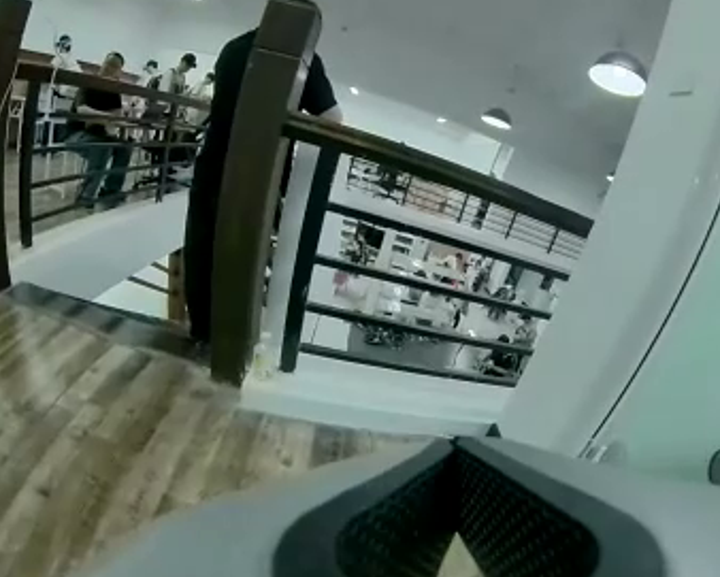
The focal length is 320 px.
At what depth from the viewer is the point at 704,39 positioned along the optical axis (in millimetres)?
419

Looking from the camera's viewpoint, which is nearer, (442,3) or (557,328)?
(557,328)

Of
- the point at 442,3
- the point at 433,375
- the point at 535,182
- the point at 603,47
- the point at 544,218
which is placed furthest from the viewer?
the point at 535,182

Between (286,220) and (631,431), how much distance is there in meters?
1.314

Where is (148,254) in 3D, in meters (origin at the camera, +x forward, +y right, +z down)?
(2.661, -1.830, -0.281)

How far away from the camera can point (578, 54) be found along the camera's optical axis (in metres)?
3.199

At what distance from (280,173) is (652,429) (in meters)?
1.426

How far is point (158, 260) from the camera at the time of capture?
2.912 m

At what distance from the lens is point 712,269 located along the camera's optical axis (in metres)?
0.491

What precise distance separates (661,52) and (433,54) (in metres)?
4.999

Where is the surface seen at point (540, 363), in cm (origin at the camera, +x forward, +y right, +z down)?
(99.4, 62.2, 27.1)

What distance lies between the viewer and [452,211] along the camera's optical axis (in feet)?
20.939

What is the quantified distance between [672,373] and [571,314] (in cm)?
36.1

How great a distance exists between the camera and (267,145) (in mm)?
901

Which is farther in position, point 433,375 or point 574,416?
point 433,375

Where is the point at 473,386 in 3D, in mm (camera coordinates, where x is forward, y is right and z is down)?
(1365, 505, 455)

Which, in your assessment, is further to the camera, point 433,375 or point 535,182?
point 535,182

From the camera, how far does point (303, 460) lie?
1009mm

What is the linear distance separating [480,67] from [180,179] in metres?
4.755

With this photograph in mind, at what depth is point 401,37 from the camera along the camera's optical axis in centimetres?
443.4

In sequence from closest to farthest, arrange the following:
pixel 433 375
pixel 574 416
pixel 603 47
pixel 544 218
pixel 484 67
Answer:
pixel 574 416 < pixel 544 218 < pixel 433 375 < pixel 603 47 < pixel 484 67

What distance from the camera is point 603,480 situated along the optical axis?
2.41 inches

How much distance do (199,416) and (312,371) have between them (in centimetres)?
44.1
